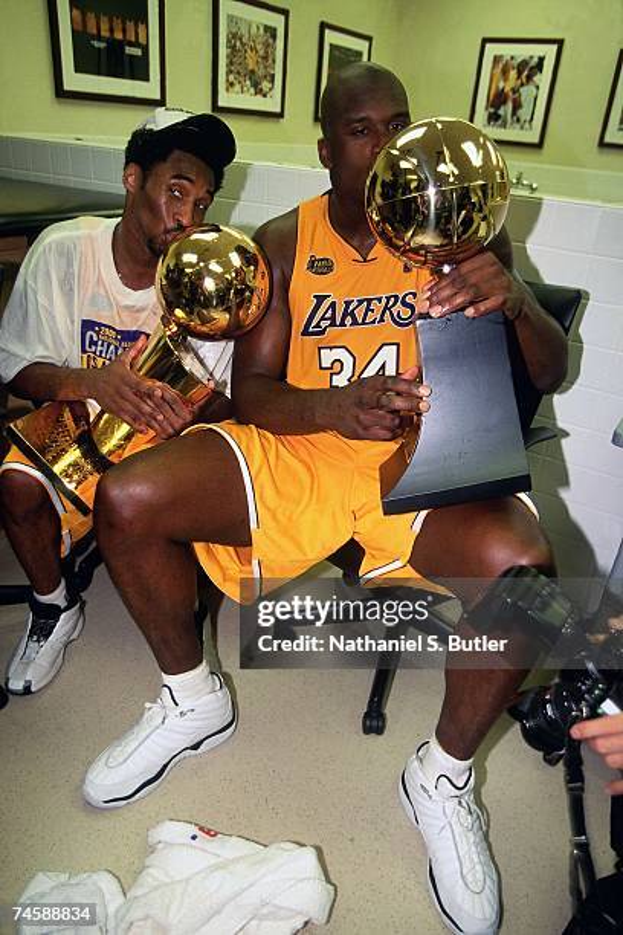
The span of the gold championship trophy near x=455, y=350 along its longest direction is 59 centimeters.
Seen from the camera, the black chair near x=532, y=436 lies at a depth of 134 centimeters.
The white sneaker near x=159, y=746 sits 136 centimeters from the camera.
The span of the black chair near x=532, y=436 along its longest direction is 96 centimeters.
